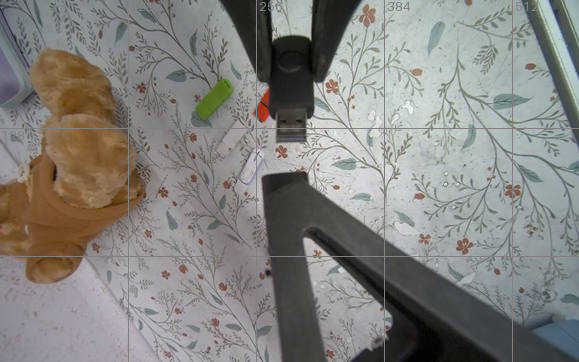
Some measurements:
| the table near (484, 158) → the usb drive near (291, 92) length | 25.9 cm |
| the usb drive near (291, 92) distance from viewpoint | 8.8 cm |
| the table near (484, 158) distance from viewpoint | 22.8 cm |
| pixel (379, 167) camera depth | 25.1 cm |
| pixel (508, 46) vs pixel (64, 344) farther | pixel (64, 344) |
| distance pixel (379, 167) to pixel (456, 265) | 15.5 cm |
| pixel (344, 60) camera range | 23.2 cm |
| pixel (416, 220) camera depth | 25.7 cm |
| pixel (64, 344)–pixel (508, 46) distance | 72.8 cm |
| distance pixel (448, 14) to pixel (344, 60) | 10.7 cm |
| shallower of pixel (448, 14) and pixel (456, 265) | pixel (448, 14) |
